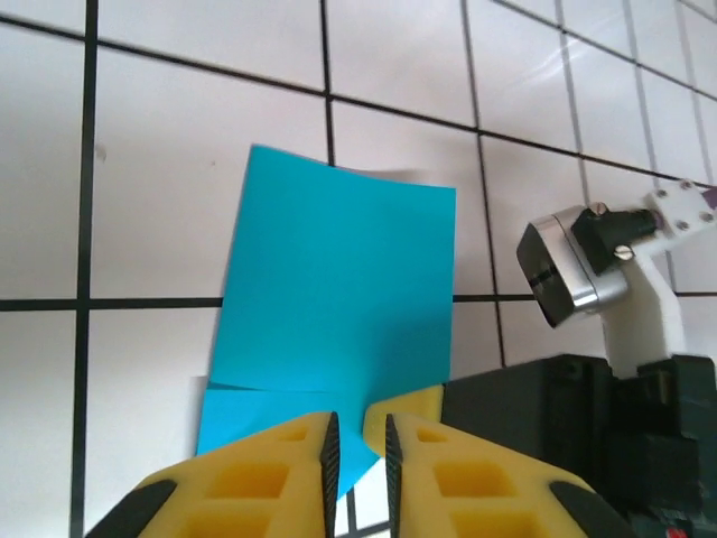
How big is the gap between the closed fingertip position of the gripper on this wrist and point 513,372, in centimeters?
7.5

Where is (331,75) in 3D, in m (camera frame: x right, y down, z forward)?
(-0.013, -0.097, 0.218)

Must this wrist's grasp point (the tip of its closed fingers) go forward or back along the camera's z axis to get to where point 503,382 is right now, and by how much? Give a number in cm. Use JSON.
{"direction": "forward", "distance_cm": 5.5}

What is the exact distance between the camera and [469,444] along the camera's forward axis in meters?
0.07

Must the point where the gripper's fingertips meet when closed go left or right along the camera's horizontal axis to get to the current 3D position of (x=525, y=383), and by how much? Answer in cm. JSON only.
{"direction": "right", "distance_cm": 5.5}

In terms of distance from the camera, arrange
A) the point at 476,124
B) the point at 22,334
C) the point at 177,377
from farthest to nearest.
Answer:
the point at 476,124 → the point at 177,377 → the point at 22,334

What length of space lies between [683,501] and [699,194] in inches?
4.11

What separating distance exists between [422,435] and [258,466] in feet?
0.10

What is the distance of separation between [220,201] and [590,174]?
0.874ft

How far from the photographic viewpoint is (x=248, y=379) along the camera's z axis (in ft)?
0.57

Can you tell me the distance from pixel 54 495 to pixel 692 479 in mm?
186

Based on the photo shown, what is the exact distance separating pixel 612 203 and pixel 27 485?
367 mm

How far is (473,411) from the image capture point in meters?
0.15

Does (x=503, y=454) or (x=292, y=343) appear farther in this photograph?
(x=292, y=343)

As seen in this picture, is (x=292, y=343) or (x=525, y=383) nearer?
(x=525, y=383)

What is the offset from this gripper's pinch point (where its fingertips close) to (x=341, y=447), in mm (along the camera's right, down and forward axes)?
(-8, 40, 93)

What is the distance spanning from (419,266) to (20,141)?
169 millimetres

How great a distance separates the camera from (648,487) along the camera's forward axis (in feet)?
0.38

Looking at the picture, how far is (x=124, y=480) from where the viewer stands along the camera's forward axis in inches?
5.90

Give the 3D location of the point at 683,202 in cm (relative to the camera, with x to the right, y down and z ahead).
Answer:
(11.6, -2.5, 15.5)

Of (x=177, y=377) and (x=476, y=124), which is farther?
(x=476, y=124)

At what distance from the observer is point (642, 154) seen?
0.36 metres

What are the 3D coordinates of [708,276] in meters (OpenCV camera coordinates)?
(0.307, 0.004, 0.383)

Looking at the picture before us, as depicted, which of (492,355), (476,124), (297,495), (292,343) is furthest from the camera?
(476,124)

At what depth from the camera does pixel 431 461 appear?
2.75 inches

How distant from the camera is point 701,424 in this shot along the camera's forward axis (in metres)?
0.12

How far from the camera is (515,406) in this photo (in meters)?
0.14
